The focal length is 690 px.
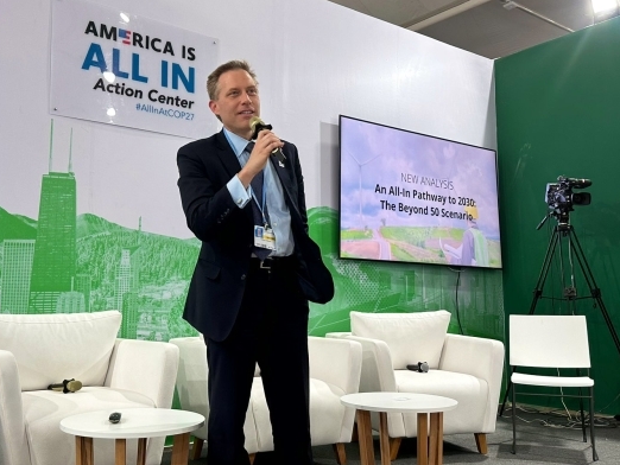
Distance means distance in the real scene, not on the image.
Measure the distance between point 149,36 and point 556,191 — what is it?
3.15m

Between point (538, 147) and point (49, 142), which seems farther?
point (538, 147)

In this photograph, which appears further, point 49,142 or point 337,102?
point 337,102

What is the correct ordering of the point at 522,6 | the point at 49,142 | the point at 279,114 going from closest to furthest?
the point at 49,142 < the point at 279,114 < the point at 522,6

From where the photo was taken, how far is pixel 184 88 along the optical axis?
415 centimetres

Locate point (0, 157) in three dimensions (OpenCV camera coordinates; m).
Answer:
(-1.57, -0.38, 3.37)

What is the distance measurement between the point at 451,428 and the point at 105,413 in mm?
2125

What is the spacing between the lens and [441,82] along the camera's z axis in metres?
5.85

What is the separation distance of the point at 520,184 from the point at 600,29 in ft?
4.49

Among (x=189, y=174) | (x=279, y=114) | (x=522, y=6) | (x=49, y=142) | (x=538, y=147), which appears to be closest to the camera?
(x=189, y=174)

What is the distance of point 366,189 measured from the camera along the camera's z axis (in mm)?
5033

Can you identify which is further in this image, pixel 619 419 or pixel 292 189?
pixel 619 419

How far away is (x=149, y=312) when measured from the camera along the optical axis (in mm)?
3867

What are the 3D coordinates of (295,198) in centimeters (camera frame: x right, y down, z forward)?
(-5, -12, 233)

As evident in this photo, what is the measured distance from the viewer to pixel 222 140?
2310mm

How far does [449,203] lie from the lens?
5.60 meters

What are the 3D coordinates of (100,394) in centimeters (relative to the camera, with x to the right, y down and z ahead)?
(-93, 72, 301)

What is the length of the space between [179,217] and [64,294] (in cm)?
83

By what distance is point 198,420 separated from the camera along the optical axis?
88.5 inches

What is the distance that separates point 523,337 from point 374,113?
1940 millimetres

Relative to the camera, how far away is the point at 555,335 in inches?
182

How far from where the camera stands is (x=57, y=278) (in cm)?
352

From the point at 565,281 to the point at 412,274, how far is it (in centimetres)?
129
